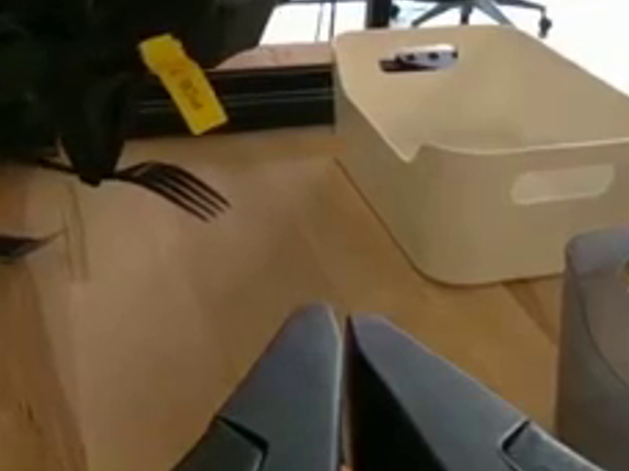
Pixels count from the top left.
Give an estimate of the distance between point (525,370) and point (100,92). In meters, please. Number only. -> 0.229
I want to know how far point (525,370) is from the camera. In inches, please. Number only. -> 16.5
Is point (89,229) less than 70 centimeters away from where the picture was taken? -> yes
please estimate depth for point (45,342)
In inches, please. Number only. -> 16.4
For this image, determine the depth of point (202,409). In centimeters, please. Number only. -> 38.4
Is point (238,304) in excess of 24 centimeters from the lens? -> yes
